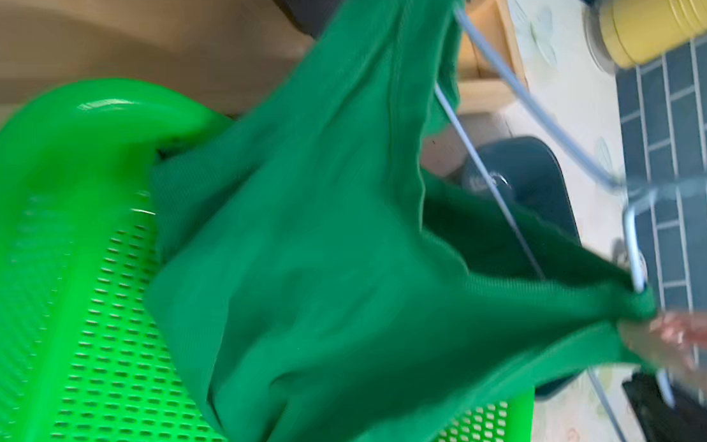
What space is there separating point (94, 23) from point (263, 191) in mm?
189

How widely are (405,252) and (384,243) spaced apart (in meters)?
0.012

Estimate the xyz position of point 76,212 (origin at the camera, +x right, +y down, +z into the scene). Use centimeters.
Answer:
(-16.6, -0.2, 28.0)

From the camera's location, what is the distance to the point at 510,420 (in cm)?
32.6

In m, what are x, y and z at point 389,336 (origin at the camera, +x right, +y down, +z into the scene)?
(0.020, 0.060, 0.228)

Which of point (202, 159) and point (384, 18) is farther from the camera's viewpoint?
point (202, 159)

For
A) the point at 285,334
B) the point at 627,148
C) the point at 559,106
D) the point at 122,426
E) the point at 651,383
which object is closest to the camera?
the point at 651,383

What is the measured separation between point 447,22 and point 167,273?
191mm

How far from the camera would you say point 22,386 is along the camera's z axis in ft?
0.819

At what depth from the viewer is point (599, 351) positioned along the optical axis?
0.176 metres

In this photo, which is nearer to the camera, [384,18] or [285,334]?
[384,18]

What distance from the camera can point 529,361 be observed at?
6.88 inches

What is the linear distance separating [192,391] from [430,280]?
158mm

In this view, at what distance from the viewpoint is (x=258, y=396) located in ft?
0.819

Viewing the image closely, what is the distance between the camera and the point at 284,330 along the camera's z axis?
241 millimetres

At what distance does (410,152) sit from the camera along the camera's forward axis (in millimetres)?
207

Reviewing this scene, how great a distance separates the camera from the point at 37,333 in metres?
0.258

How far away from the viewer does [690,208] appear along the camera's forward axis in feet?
2.135

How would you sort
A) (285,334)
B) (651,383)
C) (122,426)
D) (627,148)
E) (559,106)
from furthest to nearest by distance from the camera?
(627,148) → (559,106) → (122,426) → (285,334) → (651,383)

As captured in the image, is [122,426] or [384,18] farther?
[122,426]

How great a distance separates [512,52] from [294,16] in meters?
0.244

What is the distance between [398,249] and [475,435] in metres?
0.206

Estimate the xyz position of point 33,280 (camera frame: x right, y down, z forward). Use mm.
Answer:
(-167, 32, 241)
